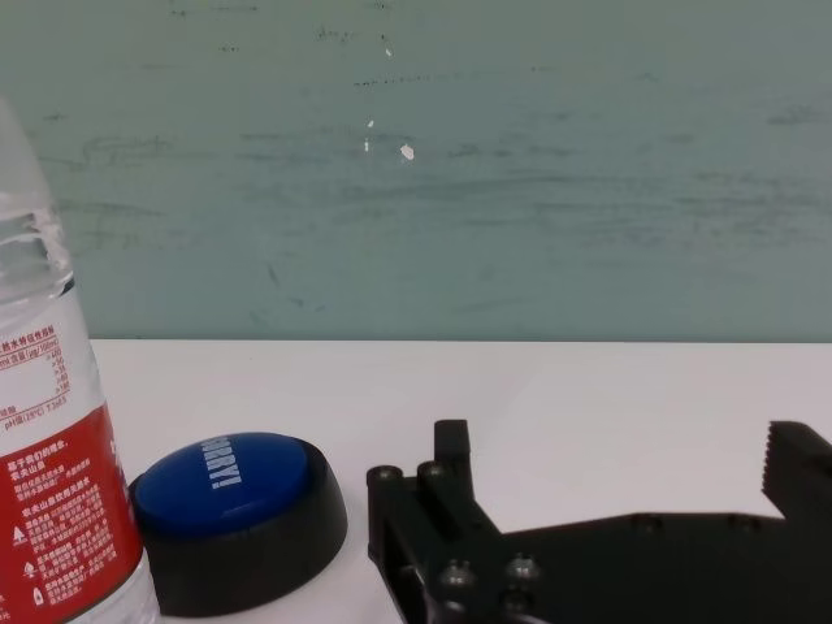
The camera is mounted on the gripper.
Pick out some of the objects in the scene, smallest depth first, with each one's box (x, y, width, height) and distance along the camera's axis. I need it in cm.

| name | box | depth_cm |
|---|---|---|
| clear plastic water bottle | [0, 100, 161, 524] | 22.2 |
| blue push button | [134, 433, 175, 105] | 28.8 |

